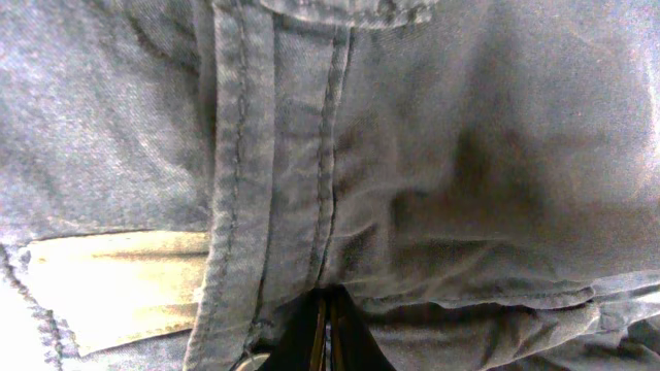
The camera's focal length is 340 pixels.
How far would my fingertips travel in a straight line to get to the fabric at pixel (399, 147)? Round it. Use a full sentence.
From the end effector fingertips to the fabric at pixel (399, 147) it is 5 centimetres.
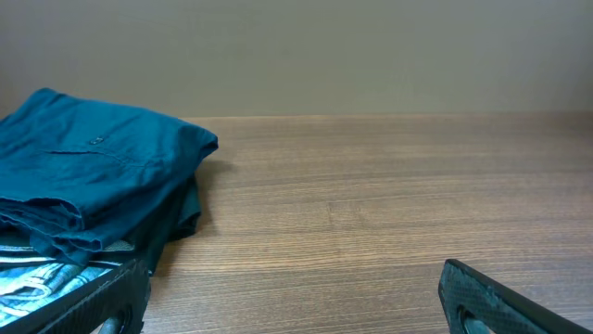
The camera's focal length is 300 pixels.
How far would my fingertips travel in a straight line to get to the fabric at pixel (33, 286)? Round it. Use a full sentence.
From the end effector fingertips to the fabric at pixel (33, 286) it is 24 centimetres.
